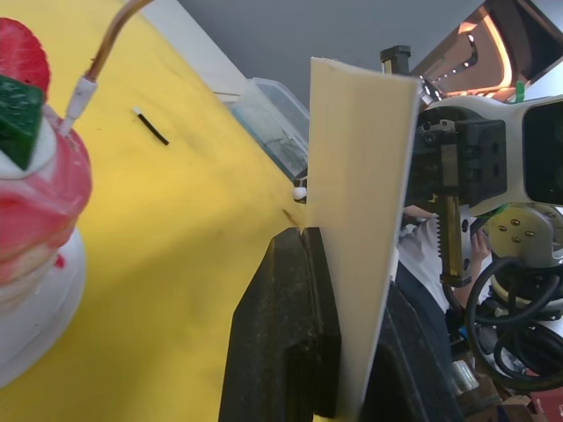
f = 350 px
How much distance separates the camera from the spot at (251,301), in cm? Approximately 6.7 cm.
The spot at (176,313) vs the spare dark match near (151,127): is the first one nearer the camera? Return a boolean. True
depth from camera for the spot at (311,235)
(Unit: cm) Estimated at 7.9 cm.
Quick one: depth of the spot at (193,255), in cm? Estimated at 22.4 cm.
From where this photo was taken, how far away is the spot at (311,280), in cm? The spot at (311,280) sits about 6.7 cm away.
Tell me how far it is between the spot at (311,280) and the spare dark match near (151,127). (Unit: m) Estimated: 0.257 m.
